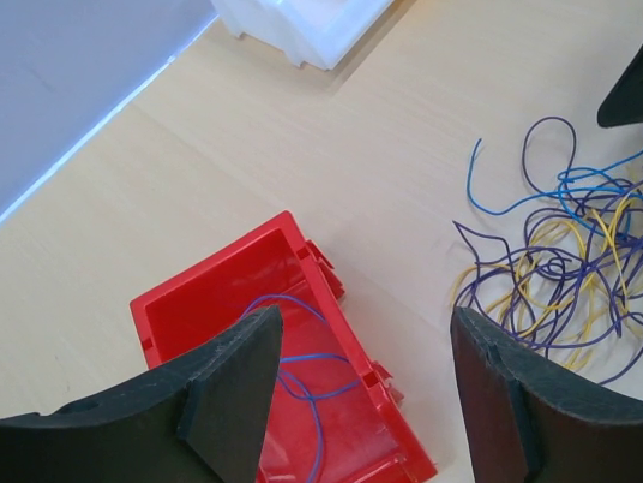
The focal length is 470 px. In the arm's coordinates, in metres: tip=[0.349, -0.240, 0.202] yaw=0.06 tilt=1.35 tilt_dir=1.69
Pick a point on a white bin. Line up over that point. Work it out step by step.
White bin: at (275, 13)
Spot straight below the gripper: (436, 407)
Error right in the image ~ -0.111 m
Error up in the image ~ 0.313 m
Image right, in the arm's axes = (cos(yaw), sin(yaw)) = (cos(0.06), sin(0.06)) = (0.998, 0.060)
Image up, in the arm's axes = (-sin(yaw), cos(yaw)) = (-0.060, 0.998)
Move = error right * image right + error up * image up = -0.111 * (0.998, 0.060) + 0.313 * (-0.060, 0.998) = (-0.130, 0.306) m
Target = tip + move = (0.349, -0.240) + (-0.130, 0.306) = (0.219, 0.066) m
Length of the move = sqrt((-0.130)**2 + 0.306**2) = 0.332 m
Lined up before the move (within 0.02 m)? 0.332 >= 0.02, so no
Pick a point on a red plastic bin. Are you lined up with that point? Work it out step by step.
Red plastic bin: at (280, 263)
Spot straight below the gripper: (436, 407)
Error right in the image ~ -0.100 m
Error up in the image ~ 0.093 m
Image right, in the arm's axes = (cos(yaw), sin(yaw)) = (cos(0.06), sin(0.06)) = (0.998, 0.060)
Image up, in the arm's axes = (-sin(yaw), cos(yaw)) = (-0.060, 0.998)
Move = error right * image right + error up * image up = -0.100 * (0.998, 0.060) + 0.093 * (-0.060, 0.998) = (-0.105, 0.087) m
Target = tip + move = (0.349, -0.240) + (-0.105, 0.087) = (0.244, -0.153) m
Length of the move = sqrt((-0.105)**2 + 0.087**2) = 0.136 m
Lined up (within 0.02 m)? 0.136 >= 0.02, so no
